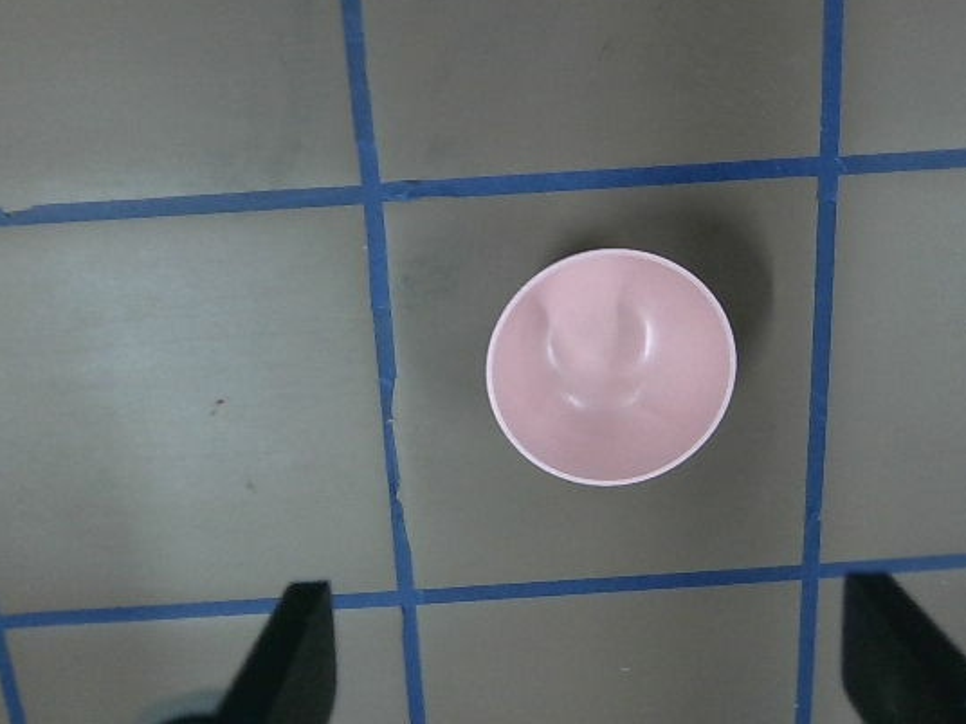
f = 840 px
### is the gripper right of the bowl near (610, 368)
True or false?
false

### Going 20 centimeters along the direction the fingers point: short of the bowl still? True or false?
true

